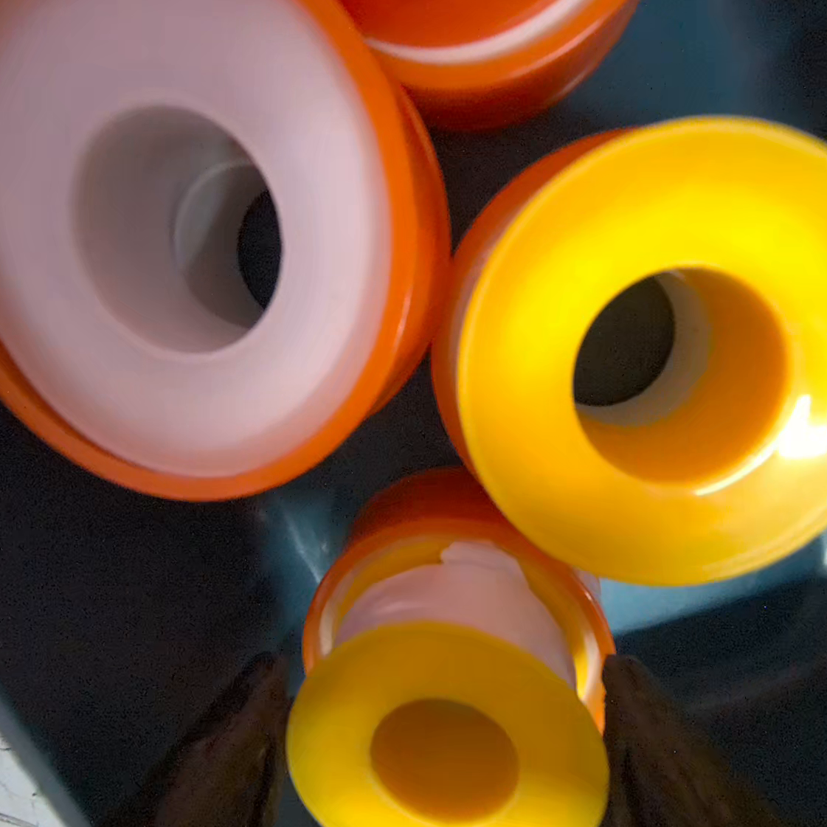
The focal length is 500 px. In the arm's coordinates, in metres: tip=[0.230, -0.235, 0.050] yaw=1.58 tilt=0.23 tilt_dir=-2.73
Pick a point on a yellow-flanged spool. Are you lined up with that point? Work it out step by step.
Yellow-flanged spool: at (446, 744)
Spot straight below the gripper: (449, 684)
Error right in the picture ≈ 0.000 m
Error up in the picture ≈ -0.007 m
Picture right, in the arm's axes = (cos(yaw), sin(yaw)) = (cos(1.58), sin(1.58)) = (-0.009, 1.000)
Picture up, in the arm's axes = (-sin(yaw), cos(yaw)) = (-1.000, -0.009)
Move = error right * picture right + error up * picture up = 0.000 * (-0.009, 1.000) + (-0.007) * (-1.000, -0.009) = (0.007, 0.000) m
Goal = tip + move = (0.230, -0.235) + (0.007, 0.000) = (0.237, -0.235) m
Length of the move = sqrt(0.007^2 + 0.000^2) = 0.007 m
Lined up (within 0.02 m)? 0.007 < 0.02, so yes
